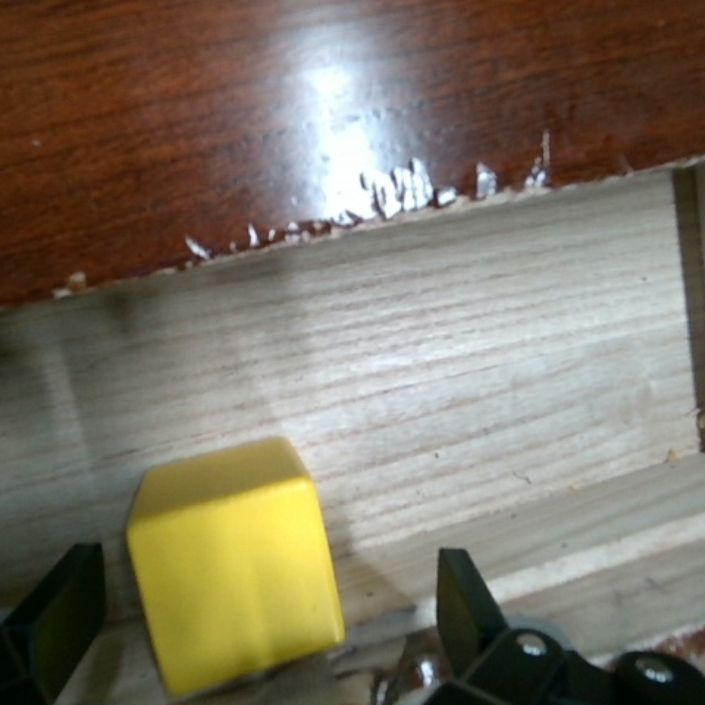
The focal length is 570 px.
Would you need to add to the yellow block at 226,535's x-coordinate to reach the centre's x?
yes
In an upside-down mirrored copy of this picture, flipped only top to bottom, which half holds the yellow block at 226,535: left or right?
left
